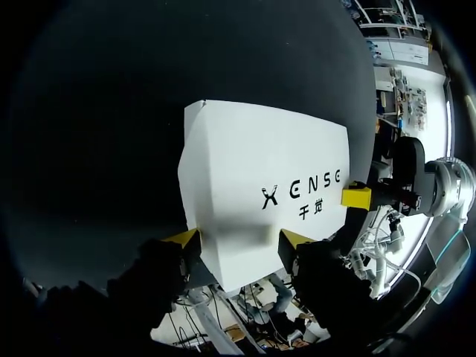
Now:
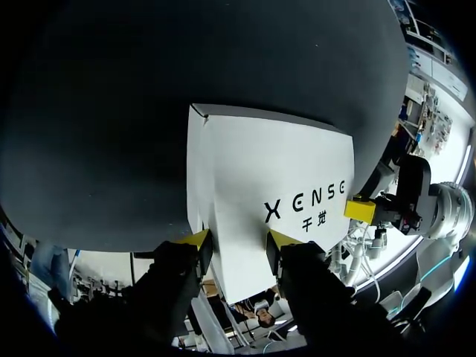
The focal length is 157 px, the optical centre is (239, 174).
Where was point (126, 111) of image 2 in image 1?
[118, 116]
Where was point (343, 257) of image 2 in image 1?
[365, 264]
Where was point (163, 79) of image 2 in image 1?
[156, 84]
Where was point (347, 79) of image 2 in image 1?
[321, 74]
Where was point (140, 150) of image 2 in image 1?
[133, 162]
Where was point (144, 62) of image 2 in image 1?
[138, 68]
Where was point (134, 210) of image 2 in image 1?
[131, 243]
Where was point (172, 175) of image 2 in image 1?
[172, 191]
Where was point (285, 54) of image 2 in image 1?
[262, 56]
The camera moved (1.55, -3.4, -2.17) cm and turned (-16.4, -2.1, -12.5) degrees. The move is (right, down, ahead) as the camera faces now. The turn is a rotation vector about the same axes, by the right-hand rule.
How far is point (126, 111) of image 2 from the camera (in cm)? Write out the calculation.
Match in image 1: (118, 116)
Lens distortion: too large to triangulate
Depth by eye ≈ 9.2 cm
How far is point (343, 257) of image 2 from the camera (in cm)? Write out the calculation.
Match in image 1: (365, 264)
Lens distortion: too large to triangulate
Depth by eye ≈ 155.8 cm
